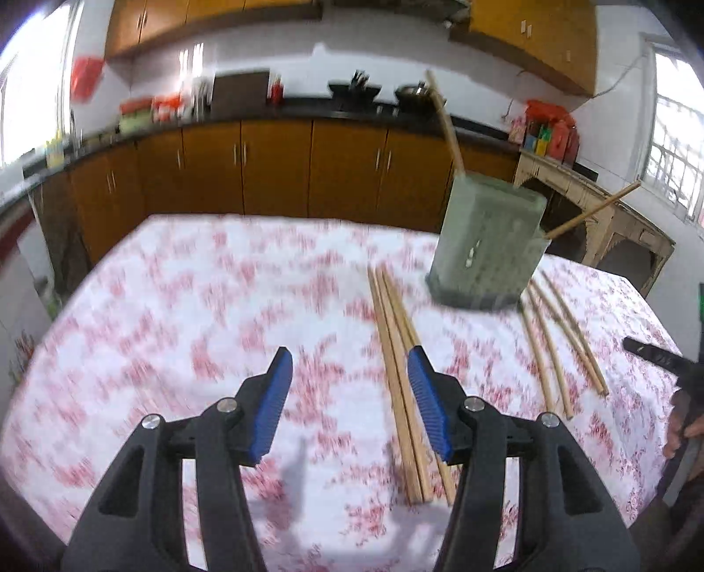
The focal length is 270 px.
### is pixel (554, 214) more distant from the lens than the pale green perforated utensil holder @ (486, 247)
yes

### Pixel (475, 247) or pixel (201, 163), farther from camera?
pixel (201, 163)

### What is the distance between the camera and the table @ (176, 308)?
251 mm

### Give an estimate of the distance between the pale green perforated utensil holder @ (486, 247) and pixel (179, 310).
332 mm

### Need to know how much deeper pixel (563, 218) is than pixel (123, 300).
1062 mm

### depth of pixel (179, 310)
249 mm

